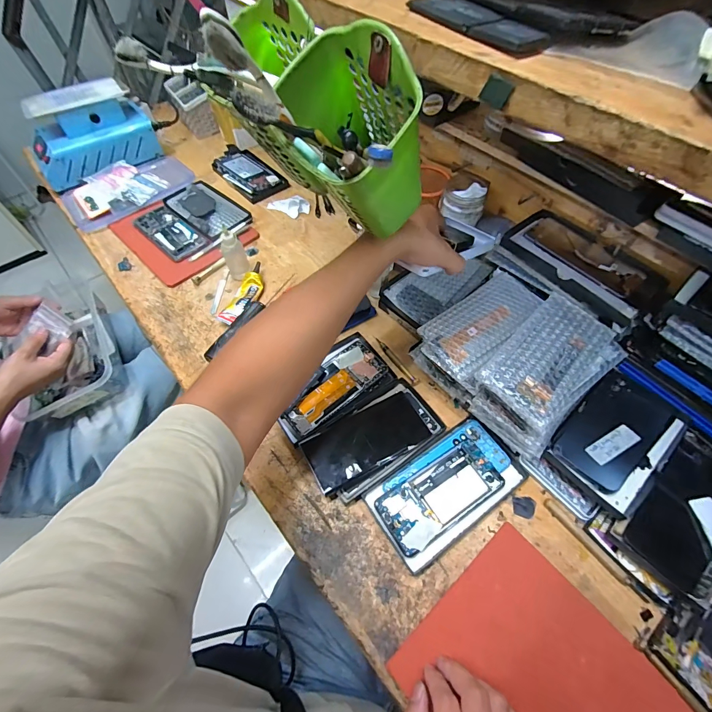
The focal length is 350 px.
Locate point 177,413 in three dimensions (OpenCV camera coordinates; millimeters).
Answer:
(-136, 44, 268)

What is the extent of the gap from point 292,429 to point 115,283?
0.426 meters

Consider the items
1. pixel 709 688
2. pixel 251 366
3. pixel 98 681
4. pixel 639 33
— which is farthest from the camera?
pixel 709 688

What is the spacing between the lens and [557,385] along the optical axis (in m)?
0.397

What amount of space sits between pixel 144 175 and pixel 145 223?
14.2 centimetres

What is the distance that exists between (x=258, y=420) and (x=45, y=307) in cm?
50.0

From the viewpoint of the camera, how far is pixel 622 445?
0.425 m

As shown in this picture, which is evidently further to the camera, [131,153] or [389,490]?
[131,153]

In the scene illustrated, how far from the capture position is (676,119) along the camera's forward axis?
0.152m

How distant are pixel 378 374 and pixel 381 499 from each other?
0.563 feet

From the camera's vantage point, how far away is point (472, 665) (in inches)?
13.93

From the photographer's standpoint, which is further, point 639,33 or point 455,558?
point 455,558

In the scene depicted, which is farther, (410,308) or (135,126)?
(135,126)

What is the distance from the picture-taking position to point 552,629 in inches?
14.52

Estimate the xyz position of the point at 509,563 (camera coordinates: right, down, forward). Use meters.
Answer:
(0.175, 0.236, 0.401)

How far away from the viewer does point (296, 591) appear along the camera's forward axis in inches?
19.46

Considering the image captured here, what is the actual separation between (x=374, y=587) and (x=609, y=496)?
293 mm

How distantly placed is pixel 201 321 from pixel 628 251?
2.107 feet

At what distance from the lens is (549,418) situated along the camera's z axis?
38.4cm

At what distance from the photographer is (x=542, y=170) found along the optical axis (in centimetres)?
45.2

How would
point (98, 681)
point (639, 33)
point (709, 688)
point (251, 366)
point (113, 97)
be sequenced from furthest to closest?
point (113, 97) > point (709, 688) > point (251, 366) > point (639, 33) > point (98, 681)

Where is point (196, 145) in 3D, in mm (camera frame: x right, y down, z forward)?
(-378, -497, 833)

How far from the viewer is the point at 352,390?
0.504 metres
